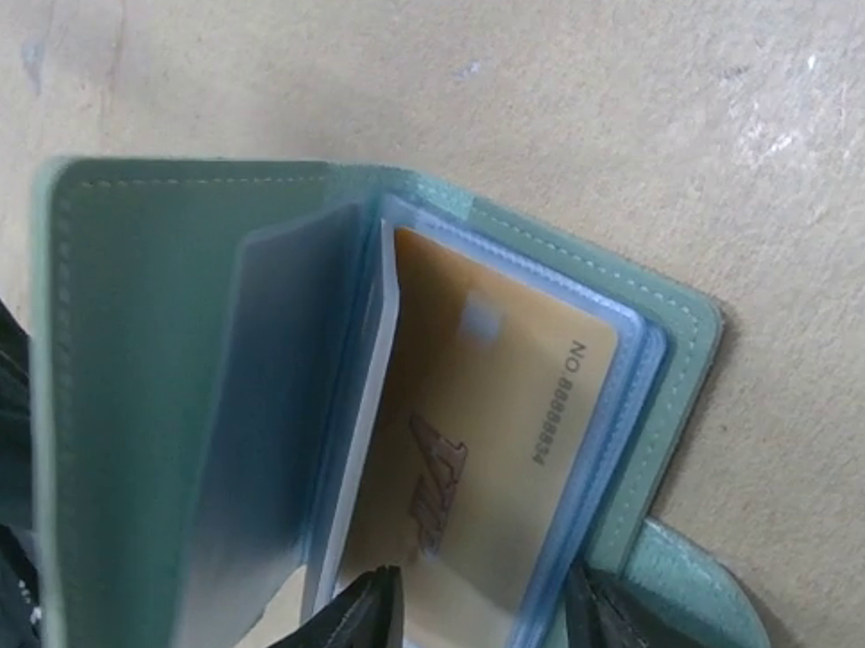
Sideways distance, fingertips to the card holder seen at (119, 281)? Left: 48 mm.
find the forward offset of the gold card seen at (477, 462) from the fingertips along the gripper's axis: 29 mm.
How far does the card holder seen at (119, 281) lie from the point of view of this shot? 103 mm.
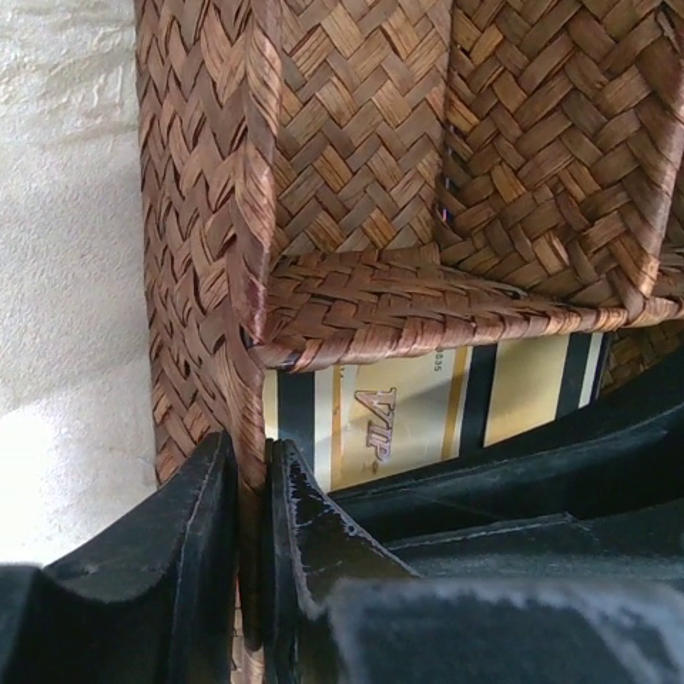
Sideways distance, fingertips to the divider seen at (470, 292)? Right: 56 mm.
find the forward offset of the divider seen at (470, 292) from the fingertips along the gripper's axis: 36 mm.
